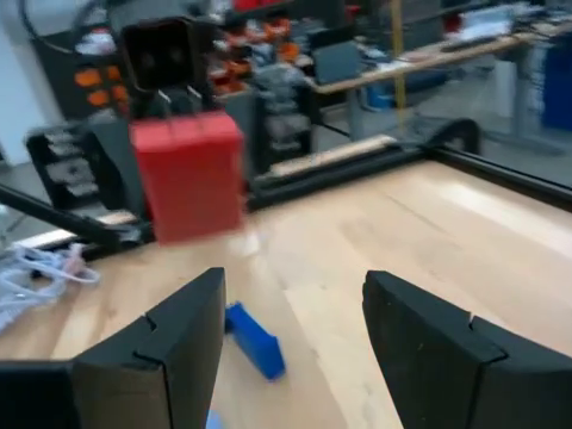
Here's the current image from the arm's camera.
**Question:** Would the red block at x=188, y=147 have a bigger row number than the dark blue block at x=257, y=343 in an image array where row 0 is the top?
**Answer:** no

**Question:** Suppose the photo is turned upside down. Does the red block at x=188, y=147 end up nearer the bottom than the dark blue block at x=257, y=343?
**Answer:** yes

